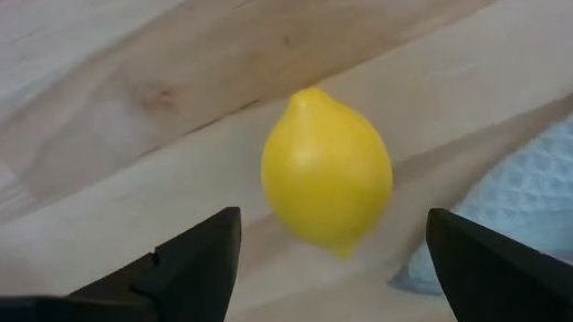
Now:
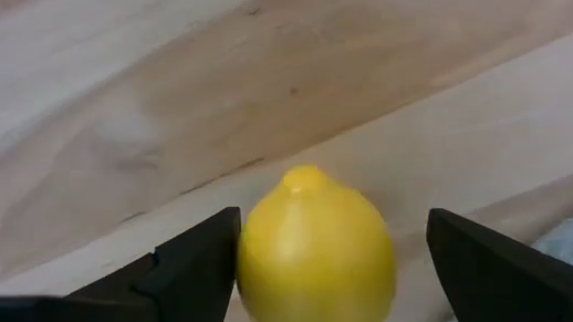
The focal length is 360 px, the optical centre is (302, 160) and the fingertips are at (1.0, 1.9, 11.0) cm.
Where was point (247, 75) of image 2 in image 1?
[250, 28]
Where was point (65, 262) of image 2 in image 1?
[89, 194]
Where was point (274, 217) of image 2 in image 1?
[289, 131]
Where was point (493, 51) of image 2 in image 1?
[445, 11]
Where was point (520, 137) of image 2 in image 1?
[472, 83]
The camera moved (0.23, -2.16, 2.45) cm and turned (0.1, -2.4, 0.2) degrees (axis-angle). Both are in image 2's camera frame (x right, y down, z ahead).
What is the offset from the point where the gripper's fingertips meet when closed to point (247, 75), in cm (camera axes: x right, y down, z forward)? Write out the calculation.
Match in image 1: (250, 28)
Lens distortion: small
Corrected for the turn = (250, 28) rotated by (-0.1, 2.4, -0.2) degrees = (265, 30)
Disparity in y = 30 - 75 = -45 px
Pixels from centre = 30 - 160 = -130 px
Depth = (focal length · move down - pixels from centre · move ahead) / disparity = (360 · (-2.16) - (-130) · 2.45) / (-45) = (-777.6 - (-318.5)) / (-45) = -459.1 / (-45) = 10.2 cm
Right of the camera = (x - centre x) · depth / focal length = (247 - 302) · 10.2 / 360 = -1.6 cm
Down from the camera = (y - centre y) · depth / focal length = (75 - 160) · 10.2 / 360 = -2.4 cm
From the fingertips = (right, down, depth) - fingertips = (-1.6, -2.4, 10.2) - (1.0, 1.9, 11.0) = (-2.6, -4.3, -0.8) cm
Is that point where the fingertips would close? no
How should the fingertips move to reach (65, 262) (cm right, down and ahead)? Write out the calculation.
Match in image 1: (89, 194)
Lens distortion: small
Corrected for the turn = (89, 194) rotated by (-0.1, 2.4, -0.2) degrees = (109, 195)
Disparity in y = 195 - 262 = -67 px
Pixels from centre = 195 - 160 = 35 px
Depth = (focal length · move down - pixels from centre · move ahead) / disparity = (360 · (-2.16) - 35 · 2.45) / (-67) = (-777.6 - 85.75) / (-67) = -863.35 / (-67) = 12.9 cm
Right of the camera = (x - centre x) · depth / focal length = (65 - 302) · 12.9 / 360 = -8.5 cm
Down from the camera = (y - centre y) · depth / focal length = (262 - 160) · 12.9 / 360 = 3.7 cm
From the fingertips = (right, down, depth) - fingertips = (-8.5, 3.7, 12.9) - (1.0, 1.9, 11.0) = (-9.5, 1.8, 1.9) cm
Is that point where the fingertips would close? no
